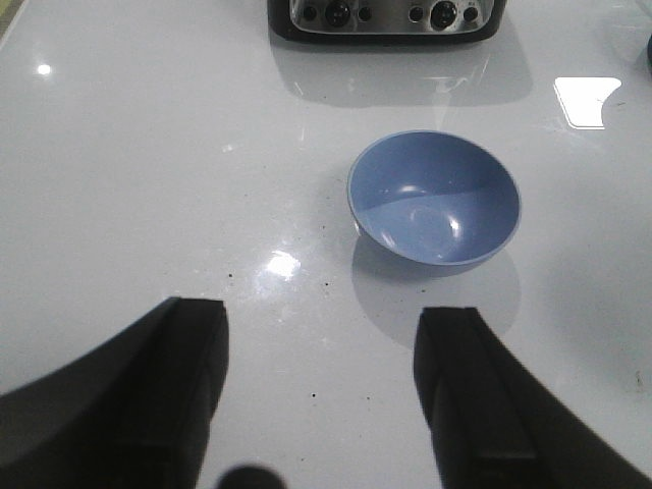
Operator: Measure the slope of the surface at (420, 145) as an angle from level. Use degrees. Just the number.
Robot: 68
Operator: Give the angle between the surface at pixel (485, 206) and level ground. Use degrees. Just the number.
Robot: 60
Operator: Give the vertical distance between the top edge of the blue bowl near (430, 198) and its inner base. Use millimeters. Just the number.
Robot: 52
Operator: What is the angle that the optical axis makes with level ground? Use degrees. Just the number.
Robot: 57
